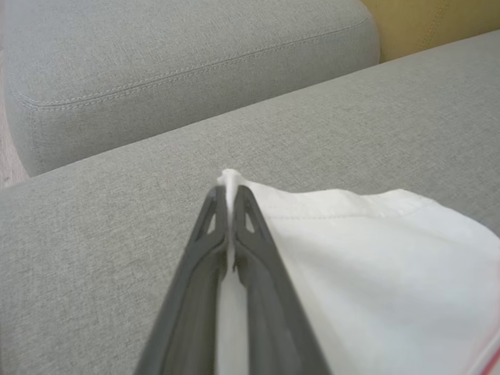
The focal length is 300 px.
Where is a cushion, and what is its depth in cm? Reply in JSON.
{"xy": [168, 29], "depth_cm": 36.9}
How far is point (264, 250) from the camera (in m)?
0.08
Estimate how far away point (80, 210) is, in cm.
18.9
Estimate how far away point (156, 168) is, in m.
0.21
